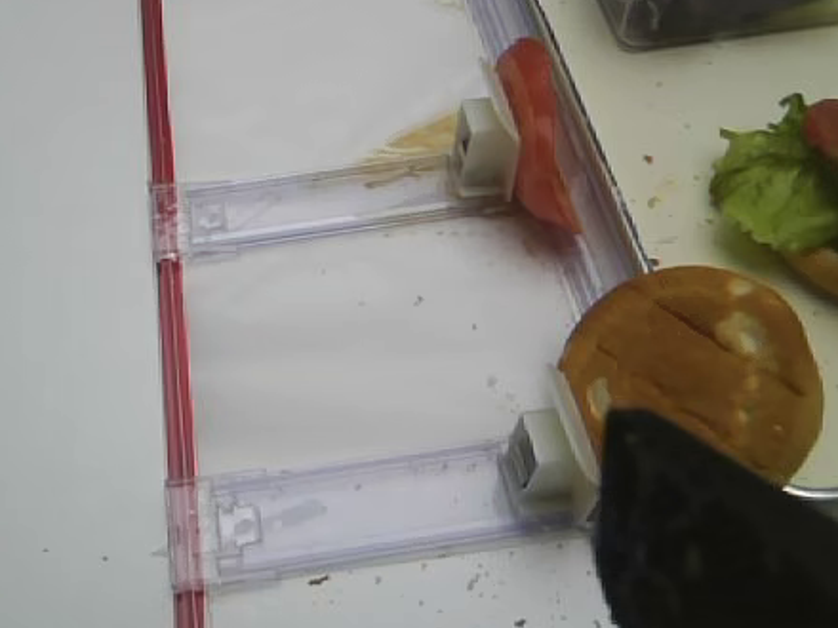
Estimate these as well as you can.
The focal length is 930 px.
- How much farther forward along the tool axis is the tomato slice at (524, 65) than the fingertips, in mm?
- 277 millimetres
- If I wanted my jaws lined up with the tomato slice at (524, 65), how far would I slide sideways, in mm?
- right: 99 millimetres
